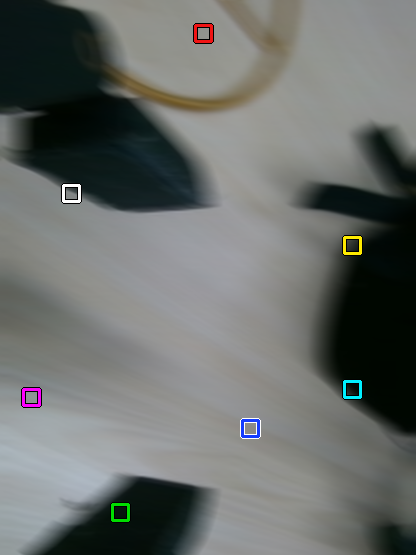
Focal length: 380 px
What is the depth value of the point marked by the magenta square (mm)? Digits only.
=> 155
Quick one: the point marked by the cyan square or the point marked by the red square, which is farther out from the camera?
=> point marked by the cyan square
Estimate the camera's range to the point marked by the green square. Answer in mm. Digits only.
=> 81
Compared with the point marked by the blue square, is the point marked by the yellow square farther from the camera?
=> yep
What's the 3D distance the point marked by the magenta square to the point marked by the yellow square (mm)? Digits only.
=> 227
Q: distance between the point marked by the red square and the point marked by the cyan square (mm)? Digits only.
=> 229
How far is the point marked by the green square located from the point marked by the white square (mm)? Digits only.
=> 130
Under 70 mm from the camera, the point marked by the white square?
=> nope
